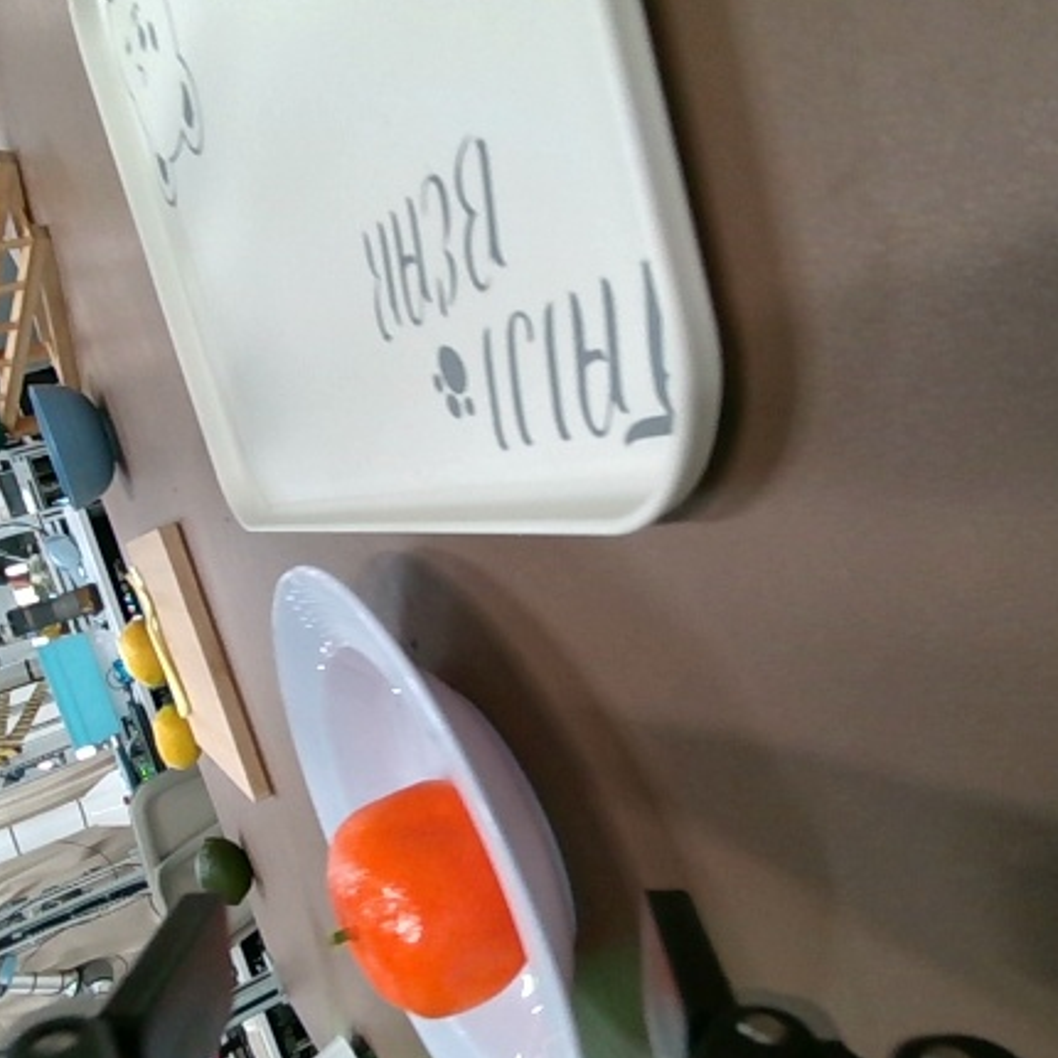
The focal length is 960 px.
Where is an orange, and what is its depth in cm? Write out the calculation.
Pixel: (429, 931)
Edges: (375, 800), (462, 1009)
Span in pixels = √((462 − 375)² + (1009 − 800)²) = 226 px
Real span ≈ 6.7 cm
Distance from the camera = focal length × real span ÷ span in pixels = 960 × 6.7 ÷ 226 = 28.5 cm
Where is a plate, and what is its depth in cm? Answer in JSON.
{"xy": [375, 727], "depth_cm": 36.7}
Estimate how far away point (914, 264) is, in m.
0.12
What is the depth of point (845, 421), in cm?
14.3
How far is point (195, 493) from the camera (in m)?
0.65
